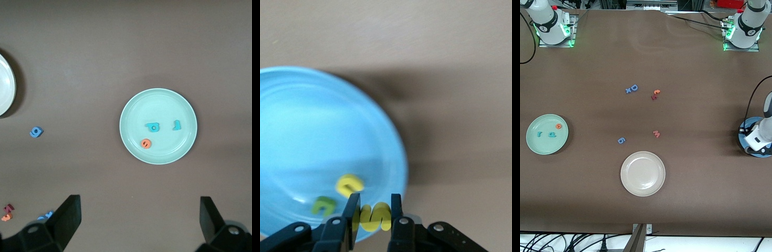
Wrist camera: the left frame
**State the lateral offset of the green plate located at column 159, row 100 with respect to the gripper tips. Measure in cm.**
2.4 centimeters to the right.

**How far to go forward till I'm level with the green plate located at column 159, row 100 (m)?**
About 0.373 meters.

